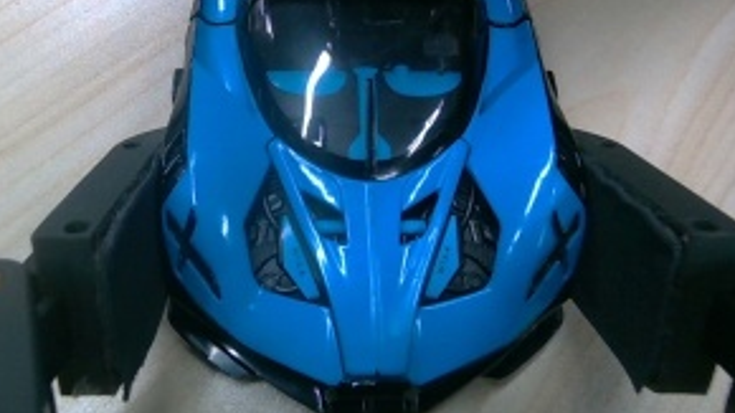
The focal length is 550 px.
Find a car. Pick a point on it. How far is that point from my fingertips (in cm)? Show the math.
Where the fingertips would meet: pixel (356, 166), depth ~ 11.4 cm
Car: pixel (373, 201), depth ~ 7.8 cm
Forward = object depth - fingertip depth = 7.8 - 11.4 = -3.6 cm
Right of the fingertips ~ -0.1 cm
Down from the fingertips ~ 0.3 cm
Total distance = sqrt(forward**2 + right**2 + down**2) = sqrt((-3.6)**2 + (-0.1)**2 + 0.3**2) = 3.6 cm
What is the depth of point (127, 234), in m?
0.069
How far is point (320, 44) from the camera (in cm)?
8.5
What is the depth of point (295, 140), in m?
0.082
